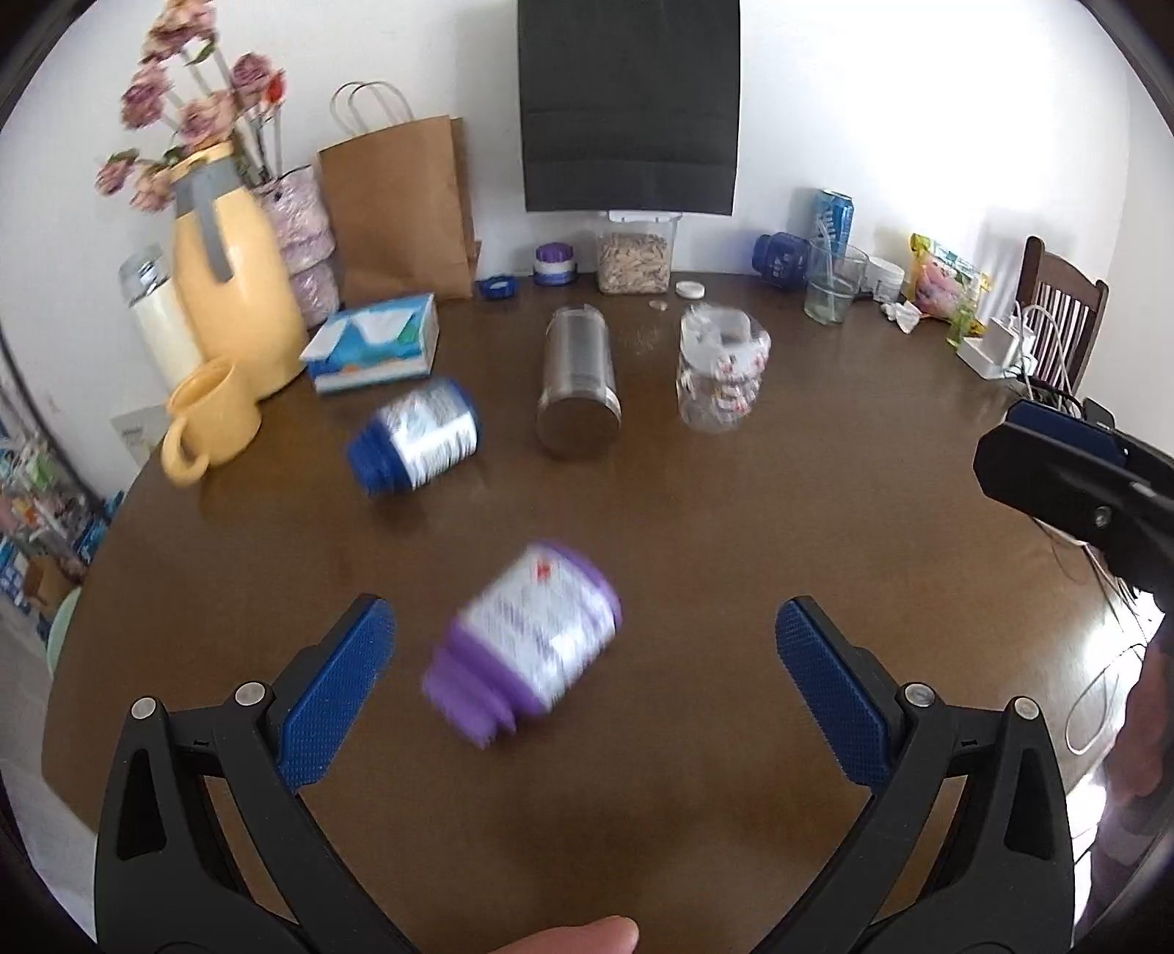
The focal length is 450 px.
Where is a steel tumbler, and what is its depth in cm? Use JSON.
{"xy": [580, 383], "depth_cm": 32.0}
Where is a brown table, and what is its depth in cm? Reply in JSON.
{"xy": [734, 528], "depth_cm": 30.2}
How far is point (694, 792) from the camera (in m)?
0.18
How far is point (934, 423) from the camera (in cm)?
38.6
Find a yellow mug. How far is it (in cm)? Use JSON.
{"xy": [210, 422], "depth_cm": 33.0}
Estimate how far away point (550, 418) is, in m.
0.33
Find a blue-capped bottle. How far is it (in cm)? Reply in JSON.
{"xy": [420, 431], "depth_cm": 30.0}
